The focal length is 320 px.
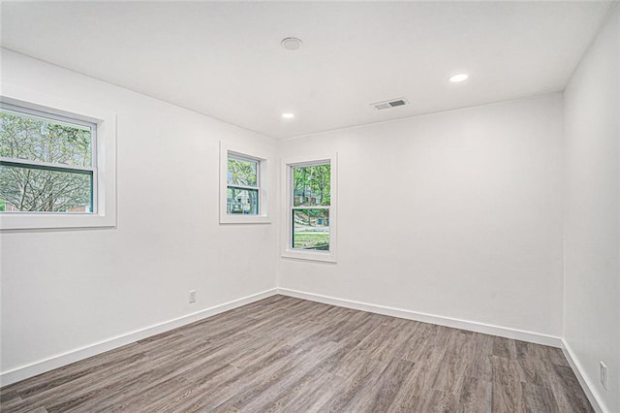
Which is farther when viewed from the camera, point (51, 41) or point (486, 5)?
point (51, 41)

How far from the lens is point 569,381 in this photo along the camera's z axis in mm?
2463

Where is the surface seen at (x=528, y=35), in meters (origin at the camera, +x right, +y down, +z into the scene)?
(1.46, -1.14, 2.15)

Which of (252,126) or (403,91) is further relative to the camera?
(252,126)

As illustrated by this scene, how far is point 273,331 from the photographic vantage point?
3.49 metres

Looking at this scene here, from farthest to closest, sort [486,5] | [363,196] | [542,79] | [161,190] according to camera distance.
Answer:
[363,196]
[161,190]
[542,79]
[486,5]

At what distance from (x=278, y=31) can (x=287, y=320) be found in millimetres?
3035

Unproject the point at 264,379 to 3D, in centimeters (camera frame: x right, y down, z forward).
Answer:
(-35, 133, 248)

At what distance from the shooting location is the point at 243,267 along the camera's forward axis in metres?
4.45

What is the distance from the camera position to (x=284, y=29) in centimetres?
212

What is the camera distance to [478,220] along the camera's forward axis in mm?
3525

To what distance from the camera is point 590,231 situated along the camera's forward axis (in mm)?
2279

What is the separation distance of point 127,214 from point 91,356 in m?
1.27

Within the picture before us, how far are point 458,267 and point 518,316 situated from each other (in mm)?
721

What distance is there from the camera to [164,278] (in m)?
3.43

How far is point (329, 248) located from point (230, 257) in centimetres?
139

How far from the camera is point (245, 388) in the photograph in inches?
93.0

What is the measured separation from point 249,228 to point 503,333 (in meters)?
3.27

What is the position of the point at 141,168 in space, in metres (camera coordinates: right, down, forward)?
(-1.68, -0.38, 3.23)

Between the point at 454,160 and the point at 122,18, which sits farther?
the point at 454,160

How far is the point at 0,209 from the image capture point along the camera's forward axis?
248 centimetres

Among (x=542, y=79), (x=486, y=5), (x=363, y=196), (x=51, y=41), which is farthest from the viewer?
(x=363, y=196)

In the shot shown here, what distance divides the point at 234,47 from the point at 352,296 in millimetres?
3320
